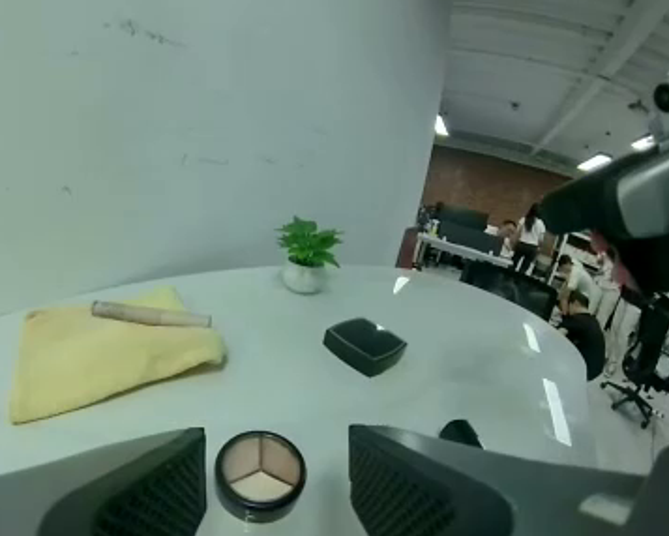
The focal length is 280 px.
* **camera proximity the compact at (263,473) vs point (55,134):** The compact at (263,473).
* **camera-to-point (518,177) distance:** 467.4 centimeters.
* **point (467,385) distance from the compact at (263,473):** 22.9 centimeters.
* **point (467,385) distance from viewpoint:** 27.1 centimeters.
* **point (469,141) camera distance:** 476.1 centimeters.
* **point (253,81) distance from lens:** 41.2 centimeters.
